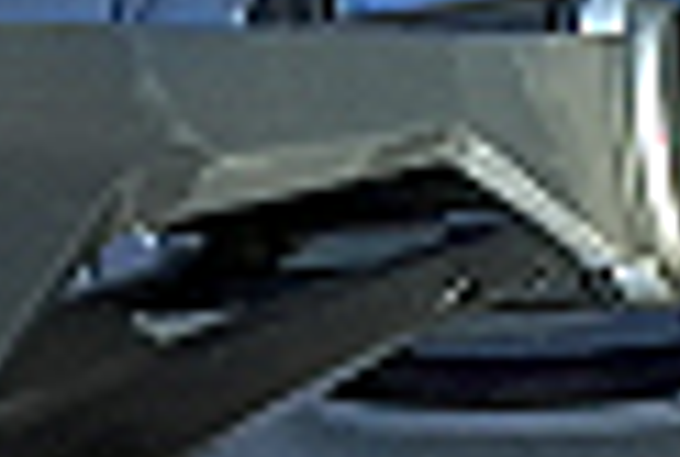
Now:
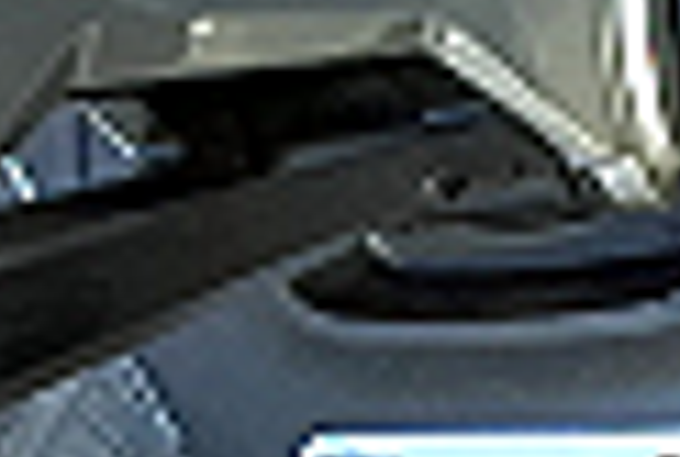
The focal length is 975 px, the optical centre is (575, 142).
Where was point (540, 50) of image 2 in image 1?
[560, 155]
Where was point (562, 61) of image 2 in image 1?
[581, 163]
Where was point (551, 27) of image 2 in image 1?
[572, 132]
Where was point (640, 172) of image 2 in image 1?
[653, 269]
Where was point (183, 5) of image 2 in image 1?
[219, 142]
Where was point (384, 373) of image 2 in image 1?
out of view
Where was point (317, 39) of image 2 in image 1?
[347, 165]
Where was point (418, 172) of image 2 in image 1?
[439, 285]
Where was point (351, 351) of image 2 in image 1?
[362, 434]
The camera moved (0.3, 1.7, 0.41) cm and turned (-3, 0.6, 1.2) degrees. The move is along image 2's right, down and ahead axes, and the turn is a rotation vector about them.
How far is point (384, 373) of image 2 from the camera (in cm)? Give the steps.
Match in image 1: out of view, so can't triangulate
Depth ≈ 46.1 cm
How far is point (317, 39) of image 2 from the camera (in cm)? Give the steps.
Match in image 1: (347, 165)
Lens distortion: small
With the camera's turn undone = (347, 165) rotated by (3, -0.6, -1.2) degrees = (336, 119)
Disparity in y = 119 - 39 = 80 px
Pixels from centre = 119 - 142 = -23 px
Depth = (focal length * move down - pixels from centre * move ahead) / disparity = (975 * 1.7 - (-23) * 0.41) / 80 = (1657.5 - (-9.43)) / 80 = 1666.93 / 80 = 20.8 cm
